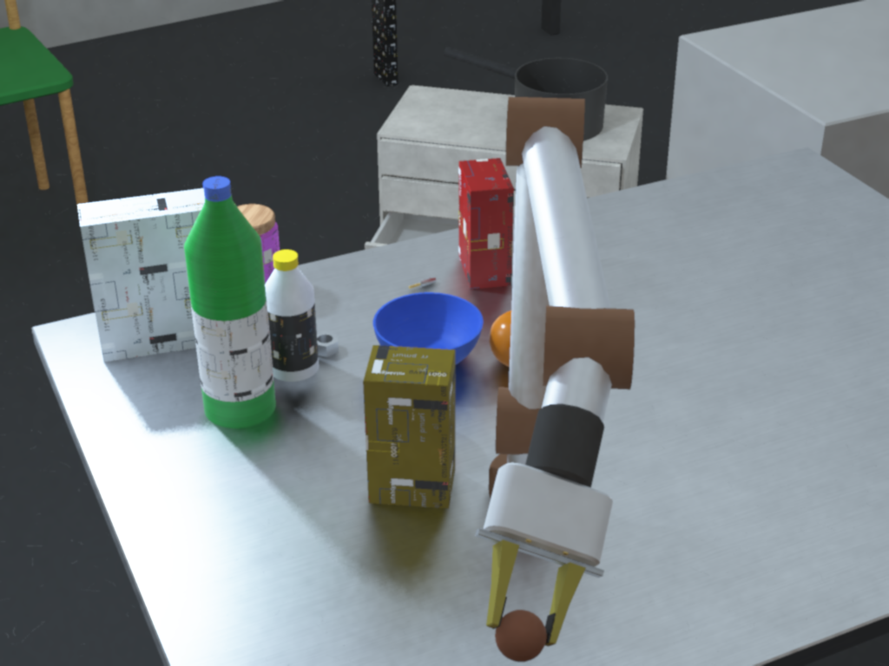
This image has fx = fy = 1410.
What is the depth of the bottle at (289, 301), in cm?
185.9
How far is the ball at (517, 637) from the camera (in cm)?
116.1
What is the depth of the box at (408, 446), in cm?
162.4
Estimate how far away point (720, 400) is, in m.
1.748
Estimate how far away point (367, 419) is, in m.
1.521
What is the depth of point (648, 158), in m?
3.988
